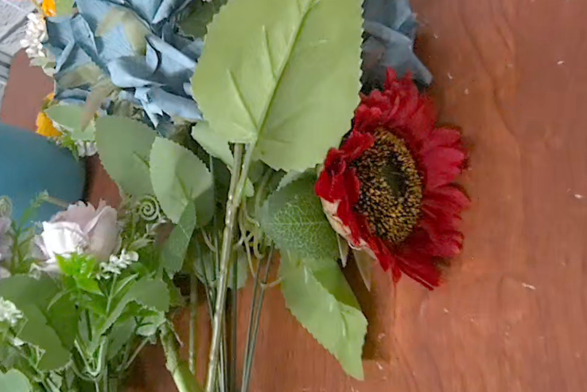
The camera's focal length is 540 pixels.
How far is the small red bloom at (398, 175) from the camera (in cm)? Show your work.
Actual size: about 6.6 cm
Edges: (349, 134), (458, 225)
Size in pixels = sqrt((458 - 349)^2 + (225 - 134)^2) = 142 px
Depth = focal length * actual size / size in pixels = 540 * 6.6 / 142 = 25.1 cm
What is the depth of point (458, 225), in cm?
24.9
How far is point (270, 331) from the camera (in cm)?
31.4
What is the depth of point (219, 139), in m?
0.25
